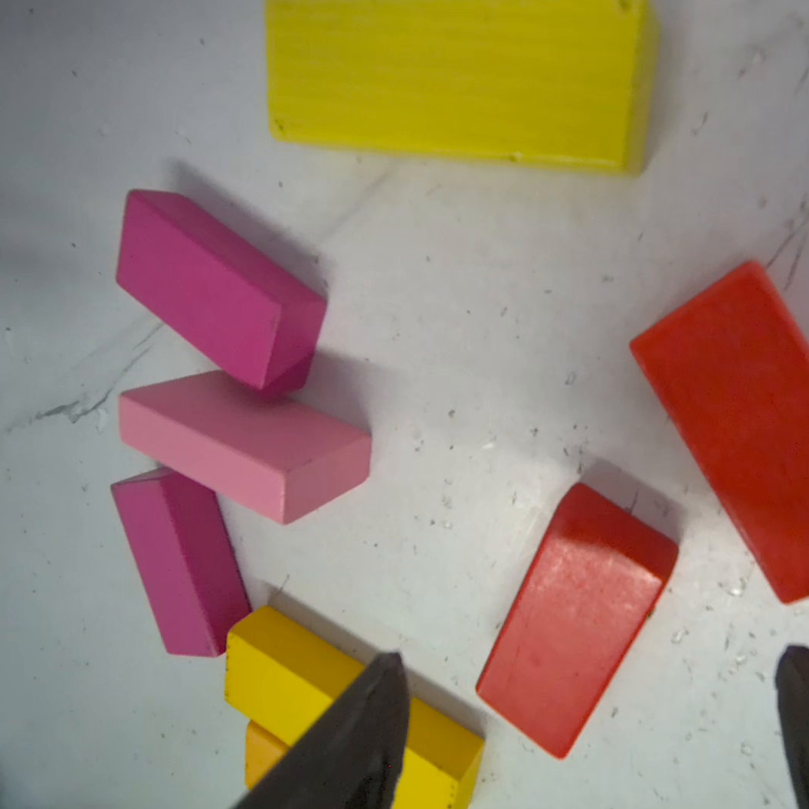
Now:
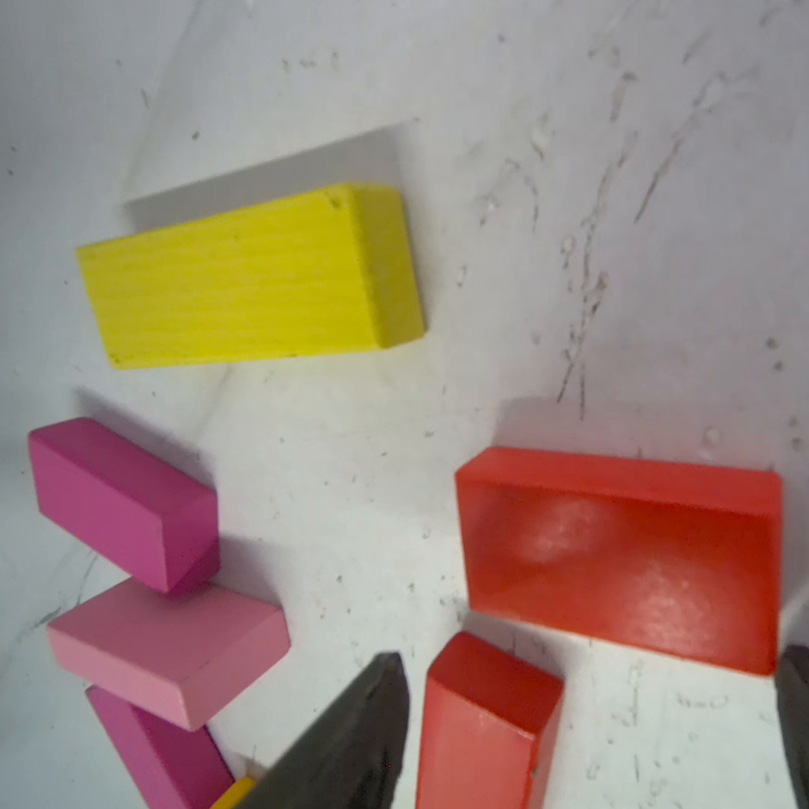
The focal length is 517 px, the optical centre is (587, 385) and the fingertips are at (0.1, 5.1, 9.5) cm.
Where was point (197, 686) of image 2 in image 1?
[293, 483]
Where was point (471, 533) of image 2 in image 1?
[647, 382]
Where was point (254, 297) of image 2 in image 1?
[487, 88]
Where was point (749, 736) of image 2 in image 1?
out of view
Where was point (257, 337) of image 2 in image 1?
[471, 130]
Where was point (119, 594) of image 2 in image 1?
[196, 383]
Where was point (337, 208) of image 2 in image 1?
[624, 10]
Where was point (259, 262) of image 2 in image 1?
[506, 51]
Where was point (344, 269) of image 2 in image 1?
[611, 75]
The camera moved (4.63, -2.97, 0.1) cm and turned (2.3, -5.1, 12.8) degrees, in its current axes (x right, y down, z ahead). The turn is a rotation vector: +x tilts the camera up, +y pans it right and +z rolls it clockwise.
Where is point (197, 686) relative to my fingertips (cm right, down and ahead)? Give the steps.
Same point in image 1: (293, 483)
Lens distortion: small
With the camera's turn undone = (293, 483) rotated by (-2.3, 5.1, -12.8) degrees = (378, 556)
Shift in x = 378 − 197 = 181 px
Pixels from centre = 378 − 587 = -209 px
Depth = (focal length × move right − pixels from centre × move ahead) ÷ shift = (517 × 4.63 − (-209) × 0.1) ÷ 181 = (2393.71 − (-20.9)) ÷ 181 = 2414.61 ÷ 181 = 13.3 cm
Right of the camera ≈ -10.1 cm
Down from the camera ≈ 7.3 cm
From the fingertips = (right, down, depth) − fingertips = (-10.1, 7.3, 13.3) − (0.1, 5.1, 9.5) = (-10.2, 2.2, 3.8) cm
Would the fingertips close on that exact spot? no
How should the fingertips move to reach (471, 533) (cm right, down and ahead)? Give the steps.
Same point in image 1: (647, 382)
Lens distortion: small
With the camera's turn undone = (647, 382) rotated by (-2.3, 5.1, -12.8) degrees = (694, 384)
Shift in x = 694 − 471 = 223 px
Pixels from centre = 694 − 587 = 107 px
Depth = (focal length × move right − pixels from centre × move ahead) ÷ shift = (517 × 4.63 − 107 × 0.1) ÷ 223 = (2393.71 − 10.7) ÷ 223 = 2383.01 ÷ 223 = 10.7 cm
Right of the camera ≈ -2.4 cm
Down from the camera ≈ 2.9 cm
From the fingertips = (right, down, depth) − fingertips = (-2.4, 2.9, 10.7) − (0.1, 5.1, 9.5) = (-2.5, -2.2, 1.2) cm
Would the fingertips close on that exact spot? no
